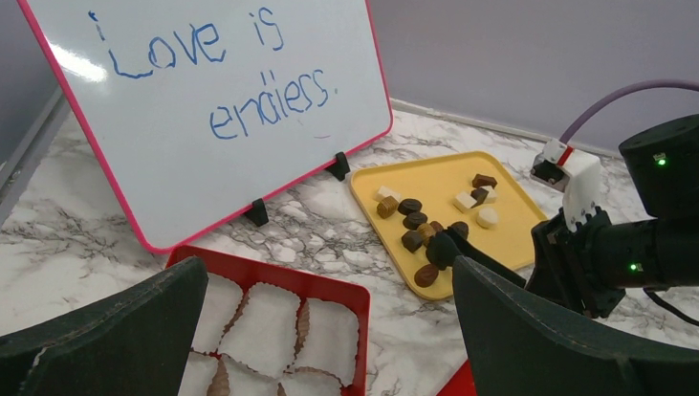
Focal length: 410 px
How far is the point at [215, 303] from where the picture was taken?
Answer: about 42 centimeters
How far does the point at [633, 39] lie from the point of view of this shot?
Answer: about 73 centimeters
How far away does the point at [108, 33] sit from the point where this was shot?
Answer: about 38 centimeters
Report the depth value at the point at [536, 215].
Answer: about 68 centimeters
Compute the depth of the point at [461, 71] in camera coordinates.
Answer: about 76 centimeters
